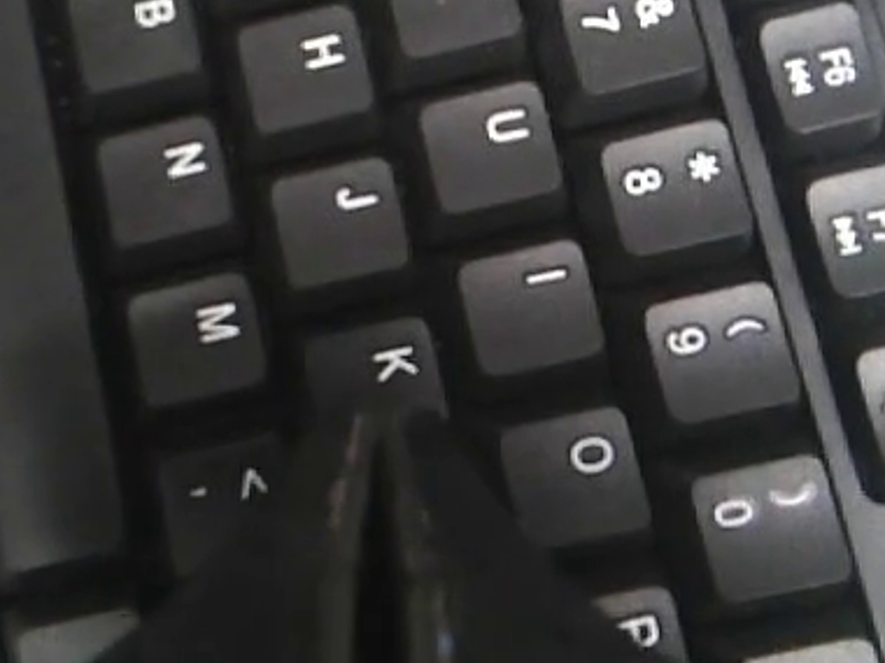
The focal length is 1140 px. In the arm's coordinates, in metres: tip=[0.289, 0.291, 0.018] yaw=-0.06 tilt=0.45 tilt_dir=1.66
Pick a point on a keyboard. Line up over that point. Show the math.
Keyboard: pixel (248, 80)
Where the gripper would land: (378, 541)
Error right in the picture ~ -0.017 m
Error up in the picture ~ 0.053 m
Picture right, in the arm's axes = (cos(yaw), sin(yaw)) = (cos(-0.06), sin(-0.06)) = (0.998, -0.060)
Picture up, in the arm's axes = (-sin(yaw), cos(yaw)) = (0.060, 0.998)
Move = error right * picture right + error up * picture up = -0.017 * (0.998, -0.060) + 0.053 * (0.060, 0.998) = (-0.014, 0.054) m
New position = tip + move = (0.289, 0.291) + (-0.014, 0.054) = (0.275, 0.345) m
Distance to move = sqrt((-0.014)**2 + 0.054**2) = 0.056 m
Lined up before moving (within 0.02 m)? 0.056 >= 0.02, so no
